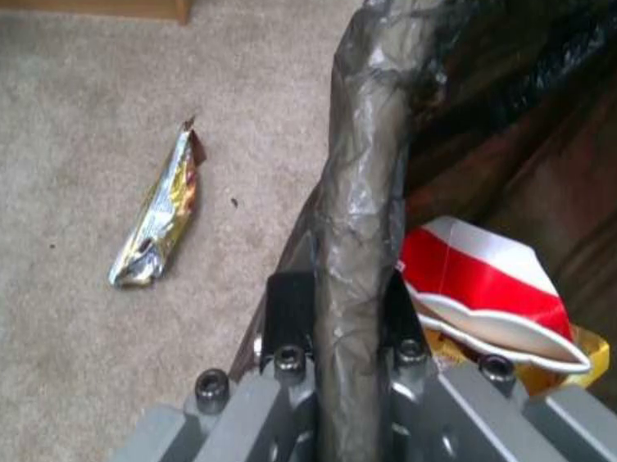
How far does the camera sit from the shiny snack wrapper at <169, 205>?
Approx. 48.0 cm.
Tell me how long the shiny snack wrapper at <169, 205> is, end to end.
Approx. 18.9 cm.
